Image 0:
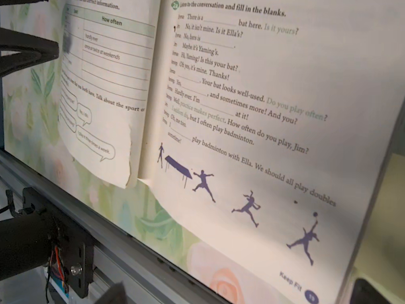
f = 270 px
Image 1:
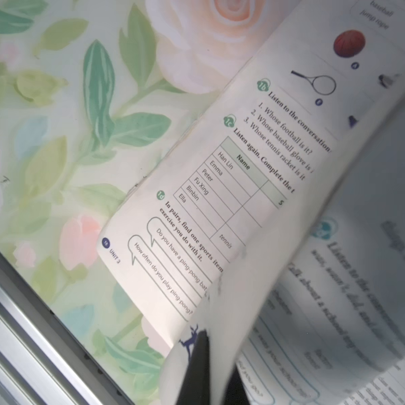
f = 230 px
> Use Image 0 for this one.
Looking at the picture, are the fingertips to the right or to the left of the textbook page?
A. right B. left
B.
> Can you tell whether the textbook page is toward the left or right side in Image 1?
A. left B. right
B.
